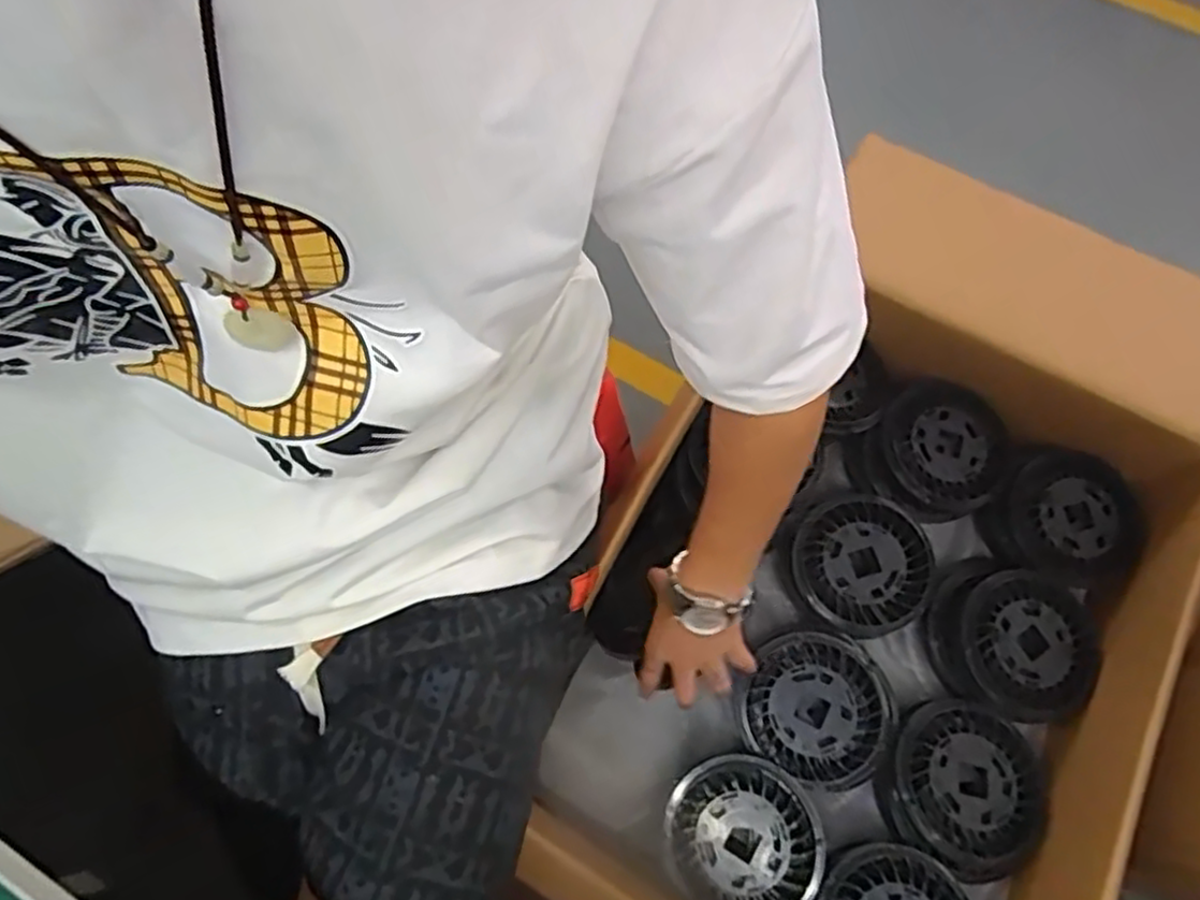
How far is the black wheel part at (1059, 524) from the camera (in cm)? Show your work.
Edges: (987, 502), (1137, 558)
Actual size ≈ 16.1 cm
Size in the image = sqrt((1137 - 987)^2 + (558 - 502)^2) = 160 px
Focal length ≈ 740 px
Depth = focal length * actual size / size in the image = 740 * 16.1 / 160 = 74.5 cm
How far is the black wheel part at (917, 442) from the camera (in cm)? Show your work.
Edges: (866, 430), (988, 500)
Actual size ≈ 14.6 cm
Size in the image = sqrt((988 - 866)^2 + (500 - 430)^2) = 141 px
Depth = focal length * actual size / size in the image = 740 * 14.6 / 141 = 76.6 cm
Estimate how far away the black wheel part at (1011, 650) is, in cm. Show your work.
Edges: (922, 638), (1098, 638)
Actual size ≈ 17.0 cm
Size in the image = 1098 - 922 = 176 px
Depth = focal length * actual size / size in the image = 740 * 17.0 / 176 = 71.5 cm
